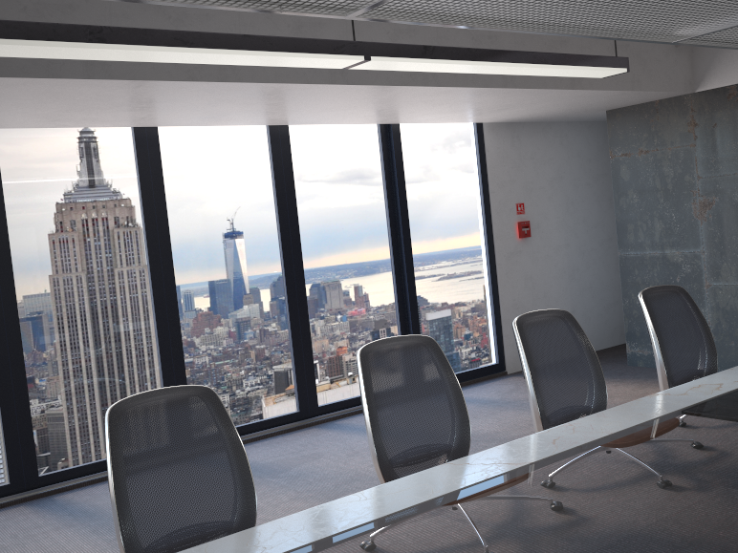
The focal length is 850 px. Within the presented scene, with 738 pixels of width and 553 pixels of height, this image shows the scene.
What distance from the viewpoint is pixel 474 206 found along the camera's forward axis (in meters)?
8.39

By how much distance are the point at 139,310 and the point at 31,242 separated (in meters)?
0.92

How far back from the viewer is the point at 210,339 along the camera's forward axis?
270 inches

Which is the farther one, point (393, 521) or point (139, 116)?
point (139, 116)

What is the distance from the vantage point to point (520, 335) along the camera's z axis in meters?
3.90

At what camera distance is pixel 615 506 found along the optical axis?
2.53 meters

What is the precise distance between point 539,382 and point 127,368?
3.70m

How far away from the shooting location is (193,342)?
22.2ft

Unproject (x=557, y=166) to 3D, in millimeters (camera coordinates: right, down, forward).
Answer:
(2036, -1186, 9034)

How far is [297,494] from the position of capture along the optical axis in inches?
214

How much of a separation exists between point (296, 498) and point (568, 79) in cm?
367

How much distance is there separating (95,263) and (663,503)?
4873 mm

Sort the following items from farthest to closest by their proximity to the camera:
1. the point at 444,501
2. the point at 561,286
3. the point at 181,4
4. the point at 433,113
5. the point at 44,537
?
the point at 561,286 > the point at 433,113 > the point at 44,537 > the point at 444,501 > the point at 181,4

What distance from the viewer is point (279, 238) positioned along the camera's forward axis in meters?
7.22

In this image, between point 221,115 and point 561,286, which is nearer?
point 221,115

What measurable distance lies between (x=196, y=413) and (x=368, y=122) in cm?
477

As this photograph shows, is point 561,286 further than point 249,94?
Yes

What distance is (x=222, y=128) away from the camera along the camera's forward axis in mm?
6926

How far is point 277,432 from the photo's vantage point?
23.3ft

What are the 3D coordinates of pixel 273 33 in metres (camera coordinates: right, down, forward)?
(-0.56, -1.42, 4.99)

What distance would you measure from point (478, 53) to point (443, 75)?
1.25m

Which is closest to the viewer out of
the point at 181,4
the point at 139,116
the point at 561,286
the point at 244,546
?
the point at 181,4

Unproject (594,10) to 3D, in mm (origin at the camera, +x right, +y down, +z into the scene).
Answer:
(767, -906, 2840)
